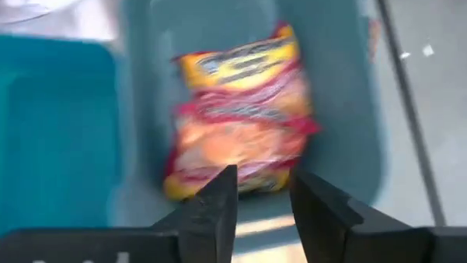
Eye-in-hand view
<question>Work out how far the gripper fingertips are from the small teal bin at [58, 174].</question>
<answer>0.215 m.</answer>
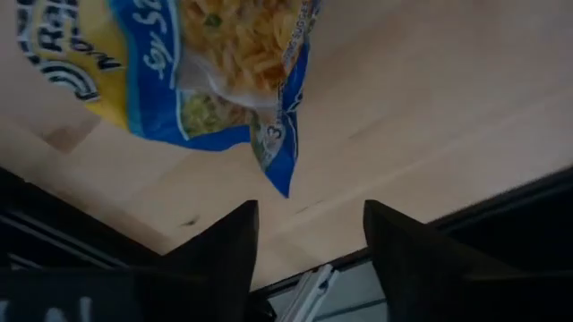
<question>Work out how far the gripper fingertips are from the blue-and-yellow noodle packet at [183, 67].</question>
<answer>0.067 m.</answer>
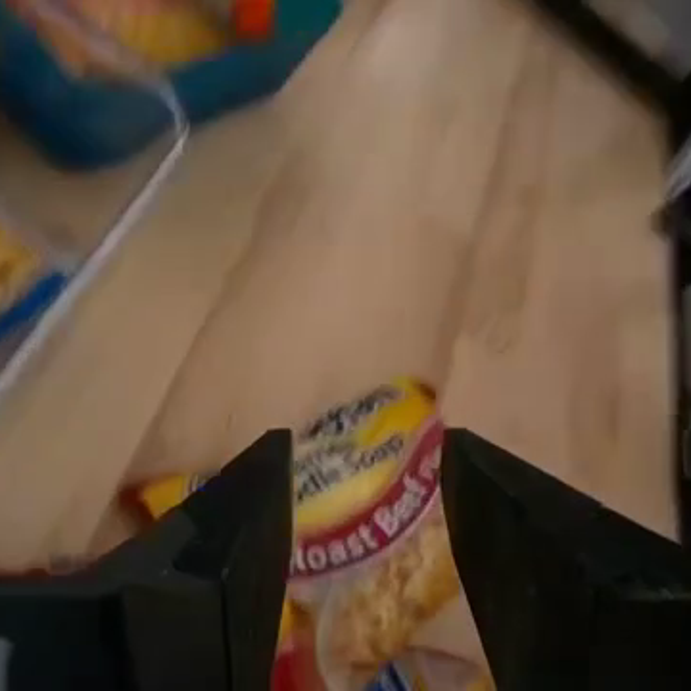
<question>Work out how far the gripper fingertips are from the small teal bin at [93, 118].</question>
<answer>0.226 m.</answer>
